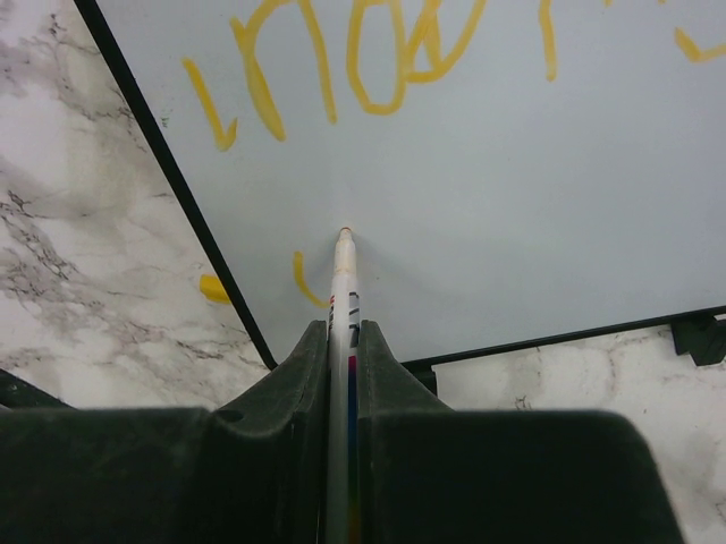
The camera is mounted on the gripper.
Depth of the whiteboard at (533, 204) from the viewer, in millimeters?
Roughly 181 millimeters from the viewpoint.
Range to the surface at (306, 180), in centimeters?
Roughly 16.8 centimeters from the viewpoint.
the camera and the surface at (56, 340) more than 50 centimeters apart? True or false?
false
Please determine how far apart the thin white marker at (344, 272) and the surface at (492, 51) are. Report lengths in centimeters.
About 8.8 centimeters, straight-line.
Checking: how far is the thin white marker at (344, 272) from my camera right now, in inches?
Estimated at 6.2 inches.
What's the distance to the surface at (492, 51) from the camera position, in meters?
The depth is 0.143 meters.
